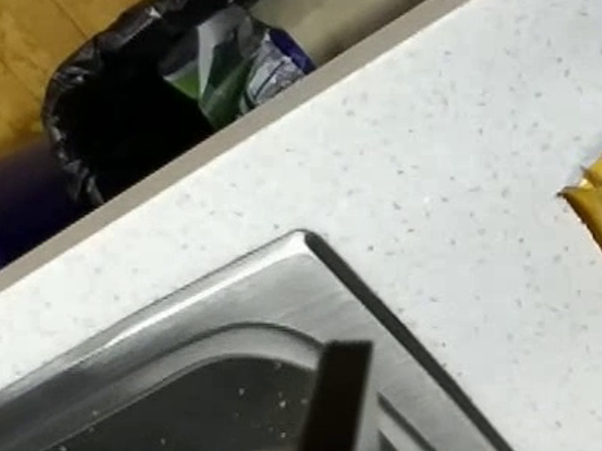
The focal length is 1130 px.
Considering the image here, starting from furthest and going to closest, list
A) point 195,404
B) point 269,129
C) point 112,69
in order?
point 112,69 → point 195,404 → point 269,129

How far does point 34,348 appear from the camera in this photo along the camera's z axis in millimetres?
535

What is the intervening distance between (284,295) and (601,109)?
0.156m

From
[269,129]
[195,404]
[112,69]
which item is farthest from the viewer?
[112,69]

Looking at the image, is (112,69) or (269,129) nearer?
(269,129)

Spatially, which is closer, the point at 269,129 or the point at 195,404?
the point at 269,129

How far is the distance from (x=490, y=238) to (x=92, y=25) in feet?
3.574

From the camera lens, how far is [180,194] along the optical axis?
0.472m

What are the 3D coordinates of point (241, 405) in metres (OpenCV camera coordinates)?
(-0.027, 0.085, 0.533)

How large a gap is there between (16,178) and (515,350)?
2.339 feet

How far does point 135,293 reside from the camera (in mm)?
505

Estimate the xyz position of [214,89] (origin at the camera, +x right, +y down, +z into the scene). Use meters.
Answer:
(-0.067, -0.110, 0.939)

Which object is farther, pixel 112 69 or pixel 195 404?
pixel 112 69

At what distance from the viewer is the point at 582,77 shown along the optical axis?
1.334ft

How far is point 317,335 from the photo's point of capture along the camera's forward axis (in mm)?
491

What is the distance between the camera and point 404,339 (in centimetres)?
49.5

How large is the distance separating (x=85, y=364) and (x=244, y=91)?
0.431m

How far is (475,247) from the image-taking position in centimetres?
45.4

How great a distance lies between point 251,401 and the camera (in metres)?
0.531

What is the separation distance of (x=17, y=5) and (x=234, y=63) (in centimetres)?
64.5

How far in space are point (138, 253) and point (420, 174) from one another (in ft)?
0.422

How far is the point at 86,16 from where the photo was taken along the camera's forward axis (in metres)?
1.456

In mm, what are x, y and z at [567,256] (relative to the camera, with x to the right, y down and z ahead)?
(108, 13, 448)
